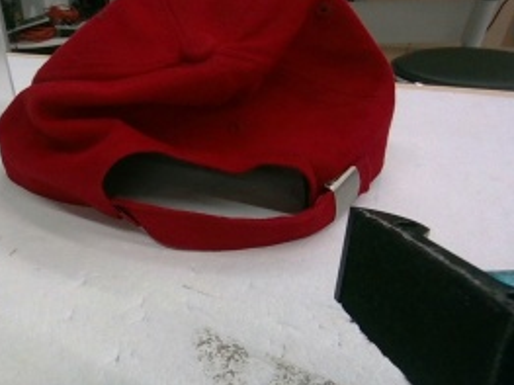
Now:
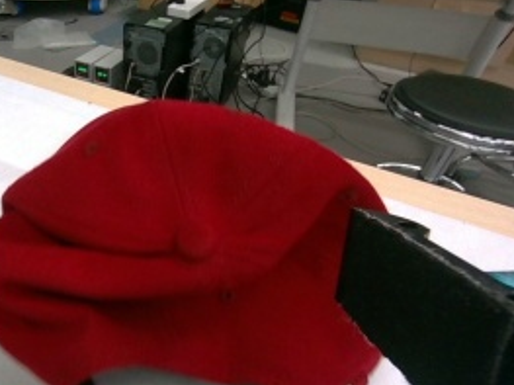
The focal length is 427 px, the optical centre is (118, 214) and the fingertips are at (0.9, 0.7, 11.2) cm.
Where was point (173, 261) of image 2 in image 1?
[180, 67]
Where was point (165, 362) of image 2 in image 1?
[184, 154]
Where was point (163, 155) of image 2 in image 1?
[164, 4]
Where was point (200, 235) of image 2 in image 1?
[200, 39]
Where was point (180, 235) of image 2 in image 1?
[184, 46]
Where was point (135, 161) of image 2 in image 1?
[141, 13]
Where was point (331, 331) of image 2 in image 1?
[330, 120]
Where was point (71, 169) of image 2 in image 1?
[88, 33]
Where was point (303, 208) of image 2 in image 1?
[286, 14]
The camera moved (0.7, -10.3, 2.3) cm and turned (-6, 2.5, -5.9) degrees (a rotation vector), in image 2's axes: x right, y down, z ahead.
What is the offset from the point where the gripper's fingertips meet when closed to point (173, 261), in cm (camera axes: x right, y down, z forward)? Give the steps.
In image 1: (180, 67)
Lens distortion: small
Without the rotation = (180, 67) rotated by (6, -2.5, 5.9) degrees = (181, 23)
Disparity in y = 23 - 261 = -238 px
Pixels from centre = 23 - 214 = -191 px
Depth = (focal length × move down - pixels from centre × move ahead) / disparity = (427 × (-10.3) - (-191) × 2.3) / (-238) = (-4398.1 - (-439.3)) / (-238) = -3958.8 / (-238) = 16.6 cm
Right of the camera = (x - centre x) × depth / focal length = (173 - 118) × 16.6 / 427 = 2.1 cm
Down from the camera = (y - centre y) × depth / focal length = (261 - 214) × 16.6 / 427 = 1.8 cm
Offset = (right, down, depth) - fingertips = (2.1, 1.8, 16.6) - (0.9, 0.7, 11.2) = (1.2, 1.1, 5.4) cm
Would the fingertips close on that exact spot? no
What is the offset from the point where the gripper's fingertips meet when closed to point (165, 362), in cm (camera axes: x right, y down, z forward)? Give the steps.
In image 1: (184, 154)
Lens distortion: small
Without the rotation = (184, 154) rotated by (6, -2.5, 5.9) degrees = (174, 114)
Disparity in y = 114 - 362 = -248 px
Pixels from centre = 114 - 214 = -100 px
Depth = (focal length × move down - pixels from centre × move ahead) / disparity = (427 × (-10.3) - (-100) × 2.3) / (-248) = (-4398.1 - (-230)) / (-248) = -4168.1 / (-248) = 16.8 cm
Right of the camera = (x - centre x) × depth / focal length = (165 - 118) × 16.8 / 427 = 1.8 cm
Down from the camera = (y - centre y) × depth / focal length = (362 - 214) × 16.8 / 427 = 5.8 cm
Offset = (right, down, depth) - fingertips = (1.8, 5.8, 16.8) - (0.9, 0.7, 11.2) = (0.9, 5.1, 5.6) cm
Would the fingertips close on that exact spot? no
